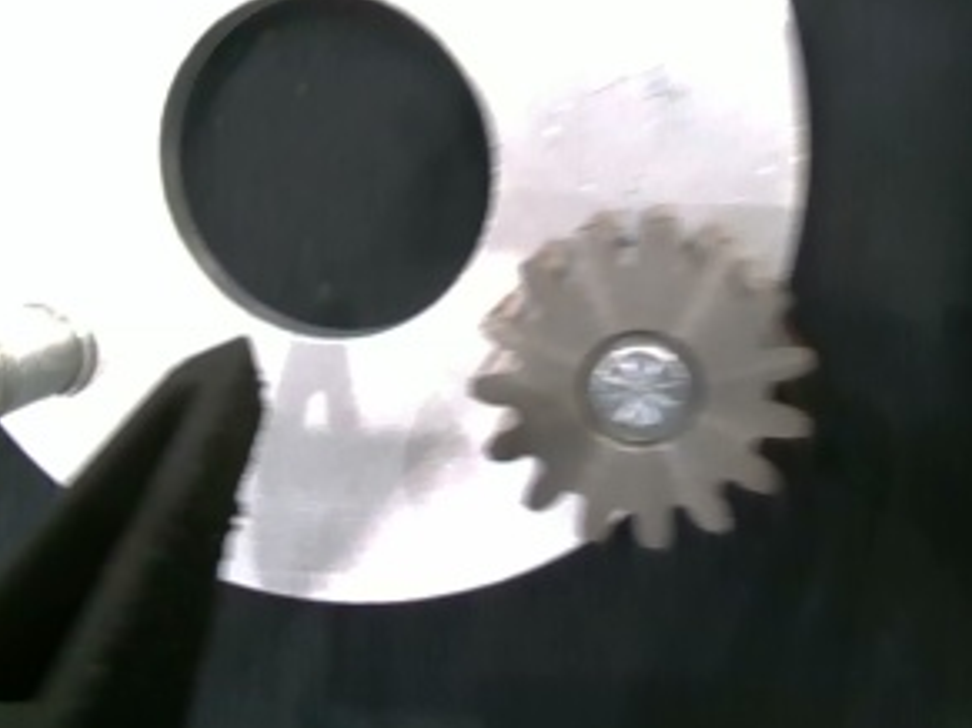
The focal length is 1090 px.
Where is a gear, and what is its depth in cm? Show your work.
Pixel: (646, 355)
Opposite edges: (575, 493), (730, 247)
Apparent span = √((730 − 575)² + (493 − 247)²) = 291 px
Real span ≈ 3.6 cm
Depth = focal length × real span / apparent span = 1090 × 3.6 / 291 = 13.5 cm
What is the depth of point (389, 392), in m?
0.17
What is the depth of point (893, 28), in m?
0.15
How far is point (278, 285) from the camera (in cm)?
17.2
